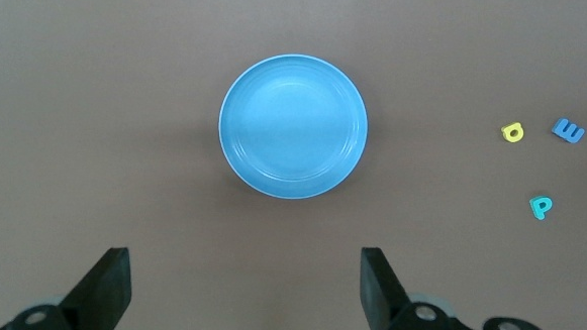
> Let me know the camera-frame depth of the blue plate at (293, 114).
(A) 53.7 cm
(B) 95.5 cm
(A)
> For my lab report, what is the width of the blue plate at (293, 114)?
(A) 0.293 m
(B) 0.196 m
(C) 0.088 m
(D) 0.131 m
(B)
